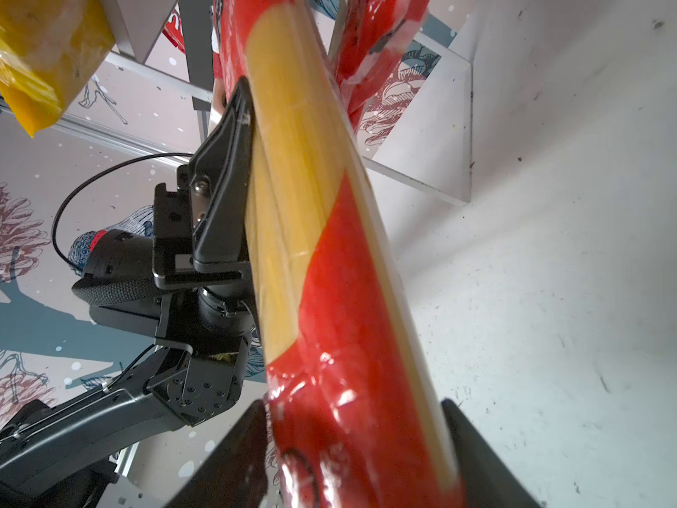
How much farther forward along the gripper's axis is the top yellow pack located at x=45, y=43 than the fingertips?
Approximately 4.7 inches
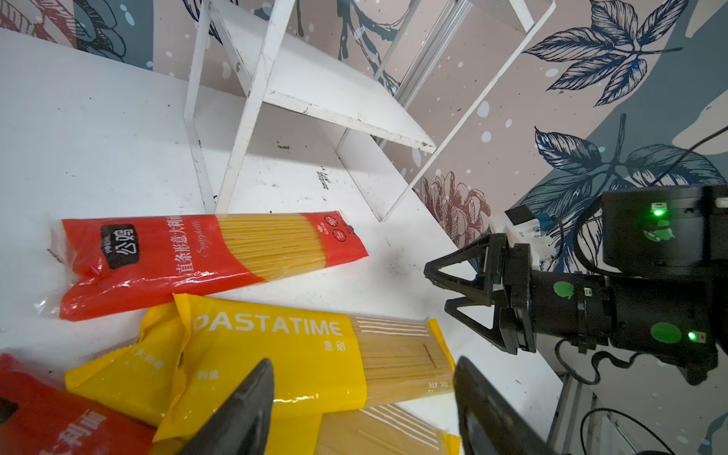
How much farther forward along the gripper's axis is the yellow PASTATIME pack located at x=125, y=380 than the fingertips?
Approximately 1.8 inches
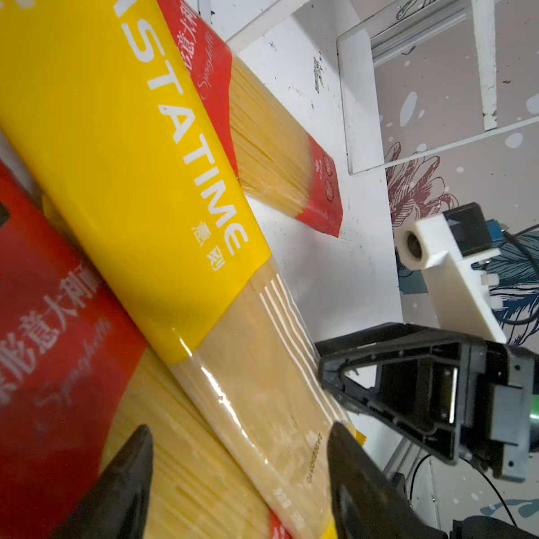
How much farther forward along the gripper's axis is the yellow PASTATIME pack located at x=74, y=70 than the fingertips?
Approximately 2.2 inches
